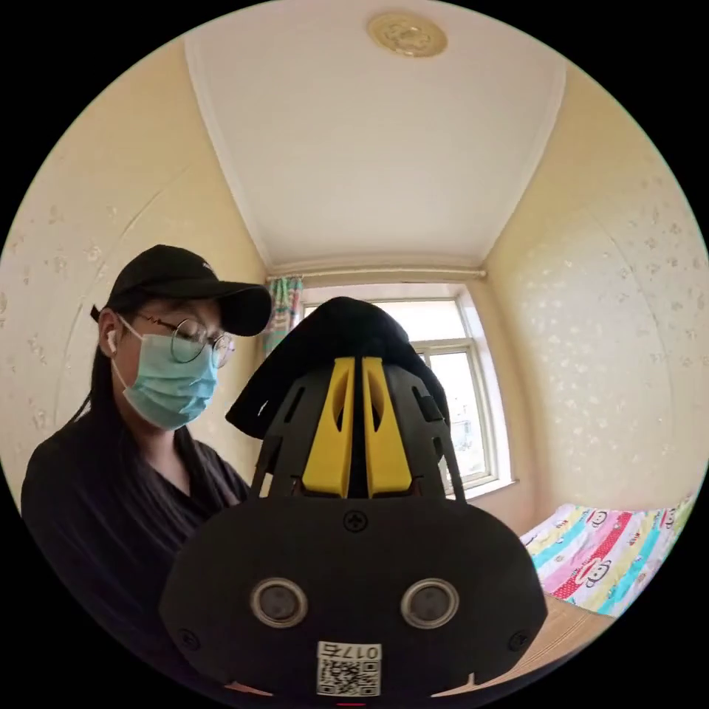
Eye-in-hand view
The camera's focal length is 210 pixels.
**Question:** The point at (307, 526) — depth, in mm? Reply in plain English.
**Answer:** The estimated depth of the point at (307, 526) from the camera is 43 millimetres.

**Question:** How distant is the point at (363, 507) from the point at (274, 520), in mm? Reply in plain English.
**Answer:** The real-world distance between the point at (274, 520) and the point at (363, 507) is approximately 24 millimetres.

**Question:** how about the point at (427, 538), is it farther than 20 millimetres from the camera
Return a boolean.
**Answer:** true

